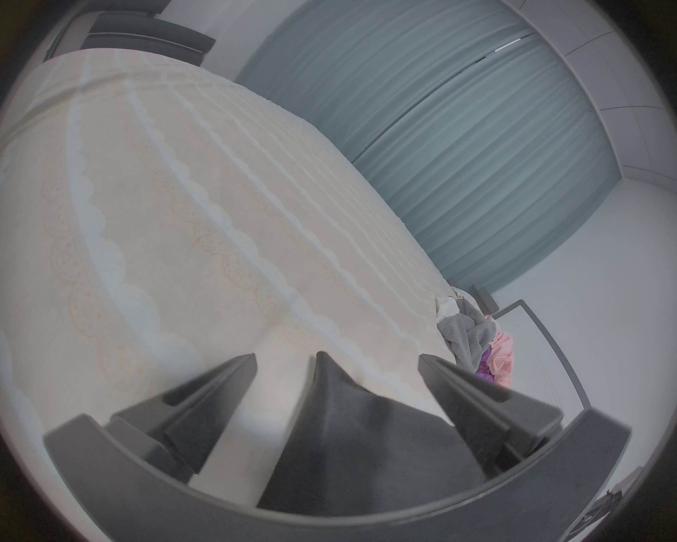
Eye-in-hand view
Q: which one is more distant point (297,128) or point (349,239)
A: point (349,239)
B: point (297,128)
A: B
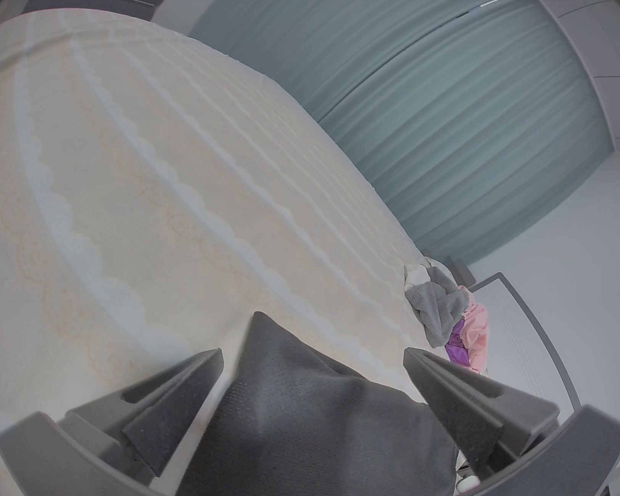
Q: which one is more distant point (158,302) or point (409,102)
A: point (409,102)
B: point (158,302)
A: A
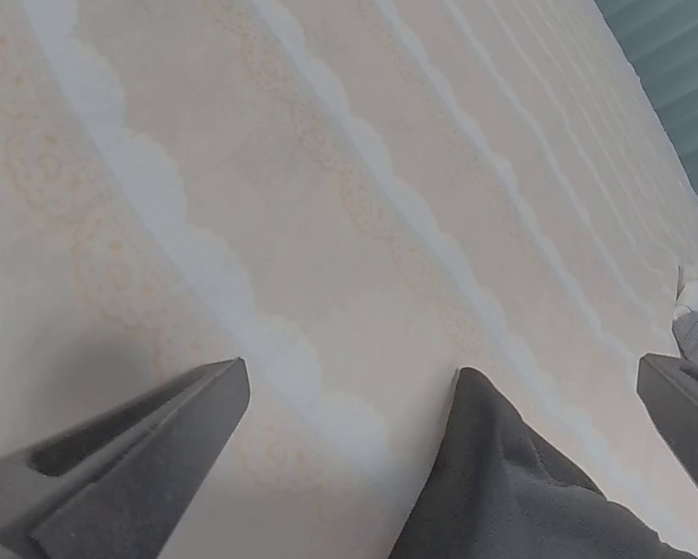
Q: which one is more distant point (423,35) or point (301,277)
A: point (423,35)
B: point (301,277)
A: A
